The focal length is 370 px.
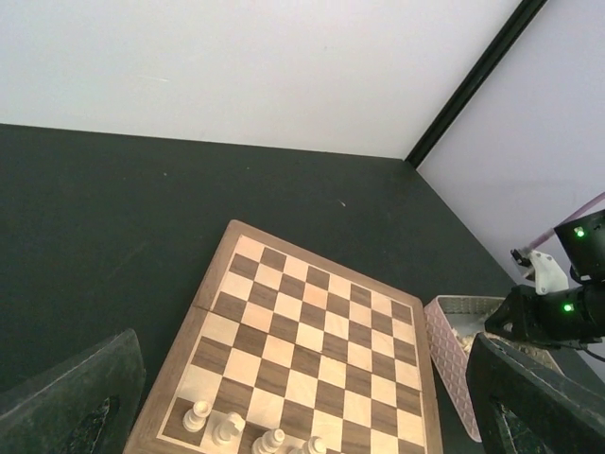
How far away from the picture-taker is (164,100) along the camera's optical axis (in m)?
0.559

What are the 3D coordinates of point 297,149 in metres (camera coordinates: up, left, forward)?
(0.154, 0.013, 0.714)

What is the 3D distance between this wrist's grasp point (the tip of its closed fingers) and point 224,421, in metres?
0.216

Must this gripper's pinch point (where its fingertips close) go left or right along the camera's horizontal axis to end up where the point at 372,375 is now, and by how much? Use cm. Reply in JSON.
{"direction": "right", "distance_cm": 7.3}

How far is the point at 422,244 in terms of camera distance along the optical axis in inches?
26.14

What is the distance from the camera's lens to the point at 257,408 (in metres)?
0.318

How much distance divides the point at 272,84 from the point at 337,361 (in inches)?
17.99

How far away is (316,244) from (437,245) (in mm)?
270

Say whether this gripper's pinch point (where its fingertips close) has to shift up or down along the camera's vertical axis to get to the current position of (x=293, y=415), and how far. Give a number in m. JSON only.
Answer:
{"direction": "down", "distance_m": 0.131}

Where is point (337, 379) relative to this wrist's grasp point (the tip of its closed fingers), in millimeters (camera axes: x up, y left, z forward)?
(-117, -33, 275)

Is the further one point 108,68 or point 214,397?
point 108,68

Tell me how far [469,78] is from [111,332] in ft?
2.766

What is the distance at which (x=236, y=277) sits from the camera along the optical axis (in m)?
0.406

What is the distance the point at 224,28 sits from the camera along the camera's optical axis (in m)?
0.517

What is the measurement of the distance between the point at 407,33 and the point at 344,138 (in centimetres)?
23.1

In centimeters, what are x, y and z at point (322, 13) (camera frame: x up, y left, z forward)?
(33.1, -2.9, 56.4)

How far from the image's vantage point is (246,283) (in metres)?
0.406

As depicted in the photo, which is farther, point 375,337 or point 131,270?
point 375,337

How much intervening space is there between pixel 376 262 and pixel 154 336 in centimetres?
34.2

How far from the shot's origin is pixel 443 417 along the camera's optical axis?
0.428m

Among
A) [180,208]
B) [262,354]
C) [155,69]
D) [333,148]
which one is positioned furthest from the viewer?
[333,148]

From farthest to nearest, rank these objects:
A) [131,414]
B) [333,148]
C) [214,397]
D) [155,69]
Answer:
1. [333,148]
2. [155,69]
3. [214,397]
4. [131,414]

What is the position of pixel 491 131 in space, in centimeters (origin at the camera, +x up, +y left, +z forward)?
(21.4, -40.8, 80.4)

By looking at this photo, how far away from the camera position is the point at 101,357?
7.8cm

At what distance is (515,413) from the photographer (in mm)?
75

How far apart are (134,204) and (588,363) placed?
780 mm
